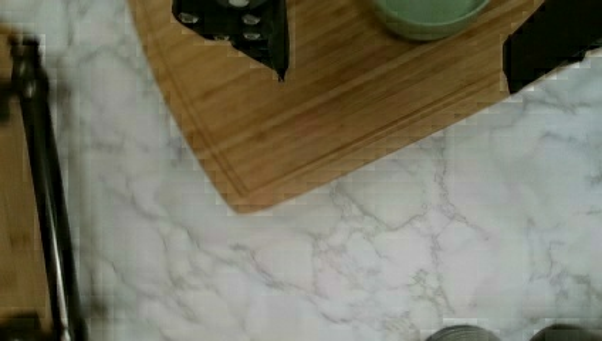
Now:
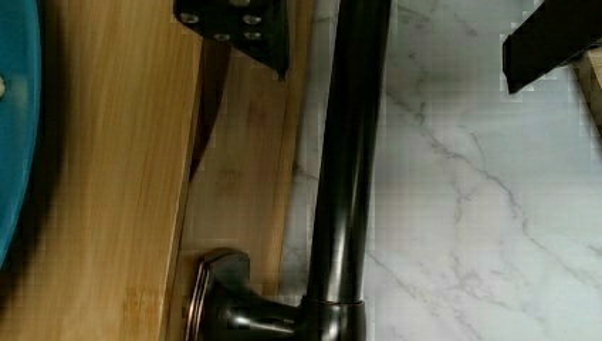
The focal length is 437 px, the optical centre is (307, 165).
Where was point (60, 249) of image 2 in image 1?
out of view
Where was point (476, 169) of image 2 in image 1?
[168, 224]
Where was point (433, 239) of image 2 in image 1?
[157, 268]
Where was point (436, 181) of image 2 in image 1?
[150, 236]
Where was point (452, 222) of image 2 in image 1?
[163, 256]
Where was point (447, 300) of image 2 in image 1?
[172, 298]
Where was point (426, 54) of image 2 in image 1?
[126, 166]
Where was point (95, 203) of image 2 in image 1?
out of view
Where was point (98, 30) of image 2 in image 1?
out of view
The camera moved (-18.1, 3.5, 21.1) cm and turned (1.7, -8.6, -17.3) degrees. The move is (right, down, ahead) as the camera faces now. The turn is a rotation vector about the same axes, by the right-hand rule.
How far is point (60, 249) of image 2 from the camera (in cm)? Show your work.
In image 1: out of view, so can't triangulate
Estimated depth ~ 15.0 cm
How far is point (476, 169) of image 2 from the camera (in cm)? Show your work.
In image 1: (168, 224)
Lens distortion: small
Without the rotation = (168, 224) rotated by (-1.7, 8.6, 17.3) degrees = (224, 202)
Disparity in x = 224 - 476 = -252 px
Pixels from centre = 224 - 307 = -83 px
Depth = (focal length * move right - pixels from centre * move ahead) / disparity = (437 * (-18.1) - (-83) * 21.1) / (-252) = (-7909.7 - (-1751.3)) / (-252) = -6158.4 / (-252) = 24.4 cm
